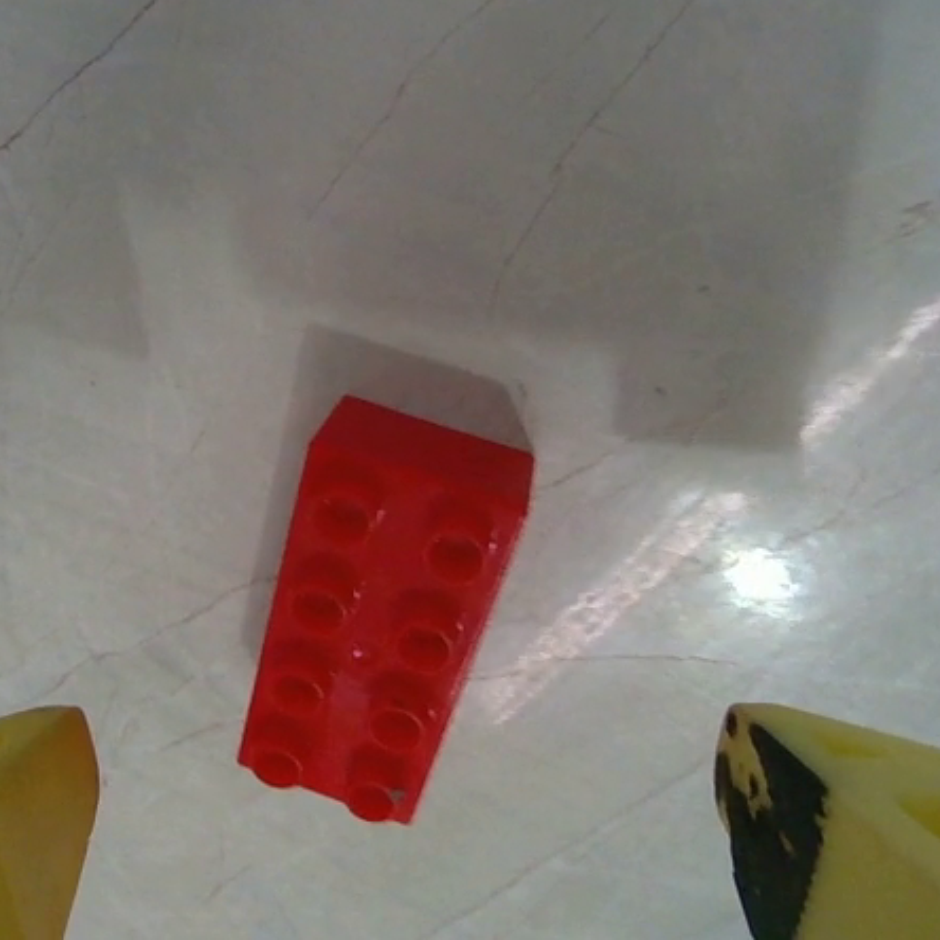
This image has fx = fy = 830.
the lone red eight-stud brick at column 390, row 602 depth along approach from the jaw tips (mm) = 31
